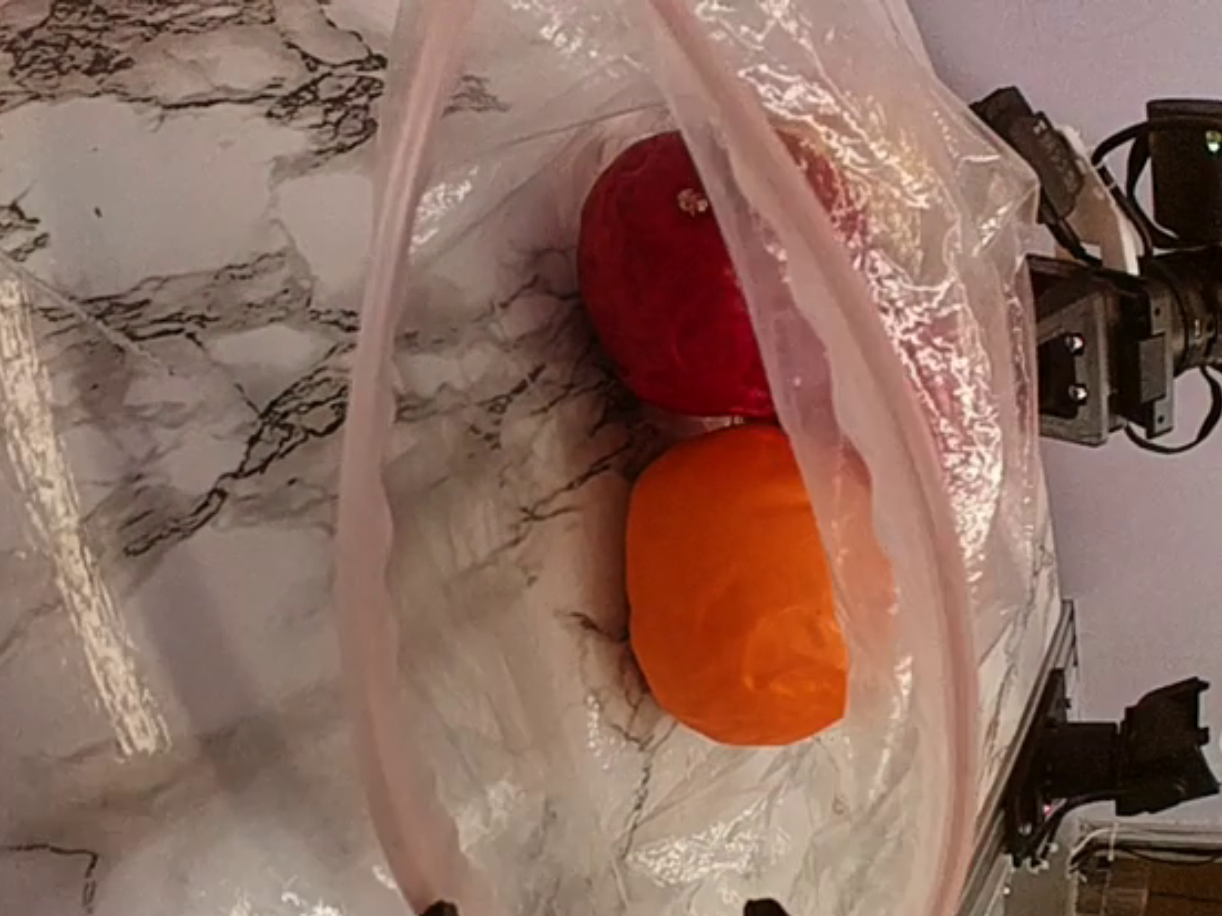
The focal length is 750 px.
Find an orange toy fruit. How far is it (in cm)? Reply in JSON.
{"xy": [739, 642], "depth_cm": 16.2}
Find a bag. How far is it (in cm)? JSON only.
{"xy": [599, 841], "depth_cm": 17.6}
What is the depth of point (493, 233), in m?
0.168
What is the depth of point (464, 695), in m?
0.153
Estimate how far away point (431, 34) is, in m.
0.156
